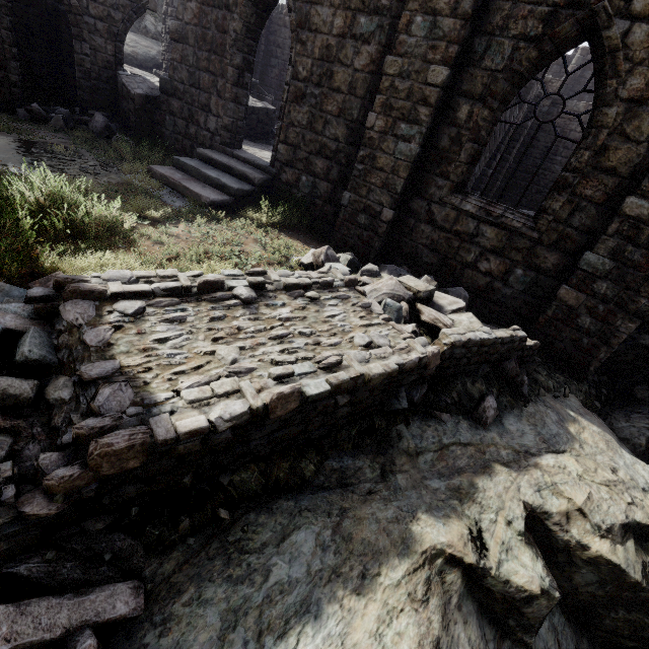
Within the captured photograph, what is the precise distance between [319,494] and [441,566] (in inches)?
45.6

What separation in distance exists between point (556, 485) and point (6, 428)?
5.38 metres

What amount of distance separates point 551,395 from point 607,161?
4.10m

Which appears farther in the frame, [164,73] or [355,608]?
[164,73]

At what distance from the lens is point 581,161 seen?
5.68 meters

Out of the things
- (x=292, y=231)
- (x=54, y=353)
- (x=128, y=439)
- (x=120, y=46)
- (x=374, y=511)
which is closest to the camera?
(x=128, y=439)

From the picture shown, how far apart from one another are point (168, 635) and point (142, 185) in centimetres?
829

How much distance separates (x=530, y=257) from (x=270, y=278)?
17.8ft

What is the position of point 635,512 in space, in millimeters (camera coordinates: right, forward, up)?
(3783, 3949, -2289)

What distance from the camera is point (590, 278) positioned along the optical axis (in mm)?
5805

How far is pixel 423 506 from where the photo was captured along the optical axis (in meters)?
3.13

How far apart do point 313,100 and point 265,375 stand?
7.73m

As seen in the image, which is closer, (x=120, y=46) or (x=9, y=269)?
(x=9, y=269)

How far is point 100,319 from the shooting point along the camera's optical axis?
2803mm

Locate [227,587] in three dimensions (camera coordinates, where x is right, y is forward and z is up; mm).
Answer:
(-663, 2223, -1802)

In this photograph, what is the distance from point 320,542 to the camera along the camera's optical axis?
2.62 metres

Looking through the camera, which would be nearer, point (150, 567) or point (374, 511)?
point (150, 567)

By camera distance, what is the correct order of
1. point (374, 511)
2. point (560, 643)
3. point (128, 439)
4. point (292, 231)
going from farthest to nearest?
1. point (292, 231)
2. point (560, 643)
3. point (374, 511)
4. point (128, 439)

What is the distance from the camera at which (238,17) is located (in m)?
8.21

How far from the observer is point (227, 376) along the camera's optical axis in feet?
9.00

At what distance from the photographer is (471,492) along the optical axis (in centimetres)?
349

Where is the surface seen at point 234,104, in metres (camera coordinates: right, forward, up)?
(-2.56, 9.25, 6.26)

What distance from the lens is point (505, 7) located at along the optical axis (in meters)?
5.60
